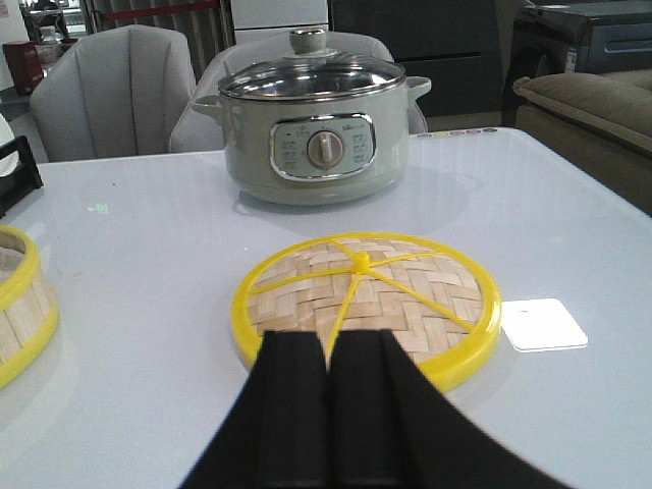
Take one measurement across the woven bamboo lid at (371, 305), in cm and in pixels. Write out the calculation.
Real size ≈ 21.3 cm
Endpoints: (239, 289), (498, 322)
Size in the image = √((498 - 239)² + (322 - 289)²) = 261 px
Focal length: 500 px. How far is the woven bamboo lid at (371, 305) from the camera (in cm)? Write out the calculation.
Depth = focal length × real size / size in the image = 500 × 21.3 / 261 = 40.8 cm
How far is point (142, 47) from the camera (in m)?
1.450
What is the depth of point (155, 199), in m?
0.689
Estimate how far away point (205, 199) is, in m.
0.677
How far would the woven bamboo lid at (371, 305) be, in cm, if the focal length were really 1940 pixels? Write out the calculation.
Depth = focal length × real size / size in the image = 1940 × 21.3 / 261 = 158.3 cm
